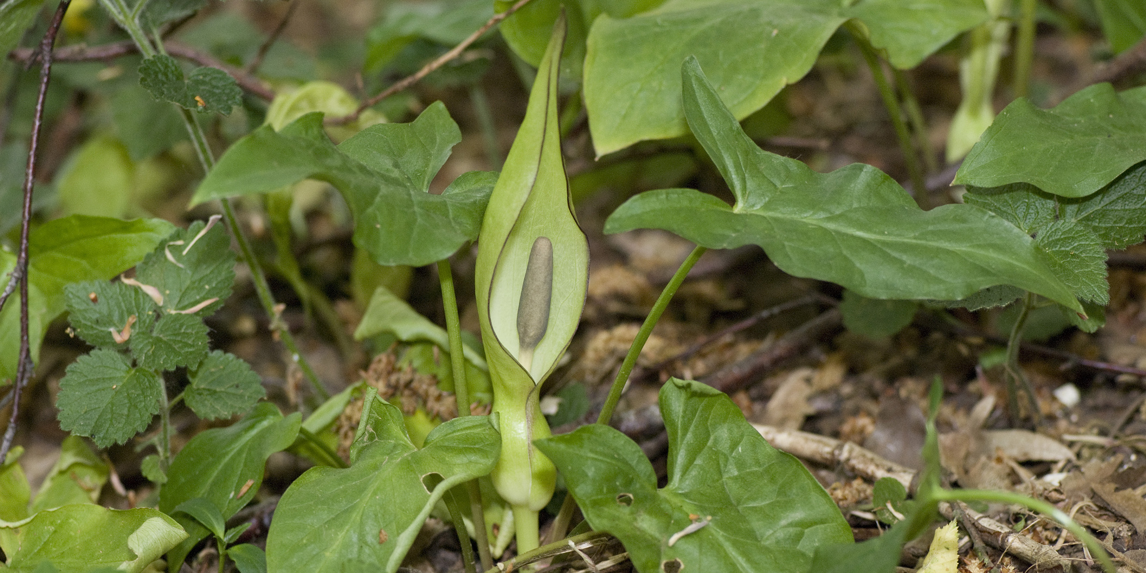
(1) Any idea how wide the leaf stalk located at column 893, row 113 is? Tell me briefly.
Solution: 0.6 centimeters
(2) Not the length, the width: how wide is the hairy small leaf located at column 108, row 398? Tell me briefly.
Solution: About 3.4 centimeters, judging by the image.
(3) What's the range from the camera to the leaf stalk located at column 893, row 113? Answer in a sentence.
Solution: It's 42.2 centimeters away.
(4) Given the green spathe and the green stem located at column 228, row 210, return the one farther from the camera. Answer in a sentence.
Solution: I think the green stem.
